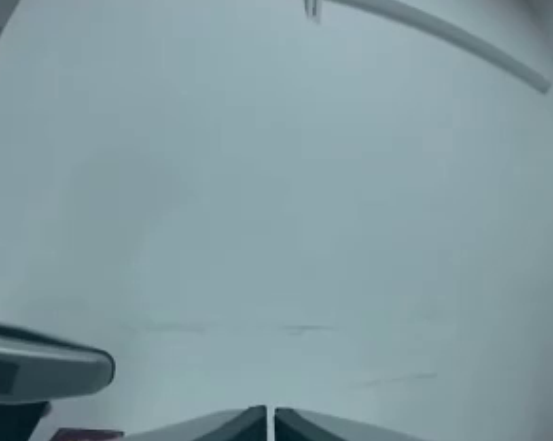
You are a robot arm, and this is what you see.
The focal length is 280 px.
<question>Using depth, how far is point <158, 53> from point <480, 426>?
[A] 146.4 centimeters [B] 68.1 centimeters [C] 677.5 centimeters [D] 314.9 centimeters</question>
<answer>A</answer>
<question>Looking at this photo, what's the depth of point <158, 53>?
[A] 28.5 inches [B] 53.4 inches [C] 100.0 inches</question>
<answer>A</answer>
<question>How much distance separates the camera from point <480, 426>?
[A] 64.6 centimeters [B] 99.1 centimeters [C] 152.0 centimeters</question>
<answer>A</answer>
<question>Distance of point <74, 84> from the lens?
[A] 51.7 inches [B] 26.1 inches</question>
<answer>B</answer>
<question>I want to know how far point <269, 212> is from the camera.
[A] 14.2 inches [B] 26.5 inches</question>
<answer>B</answer>
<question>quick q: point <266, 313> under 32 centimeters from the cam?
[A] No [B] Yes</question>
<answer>A</answer>
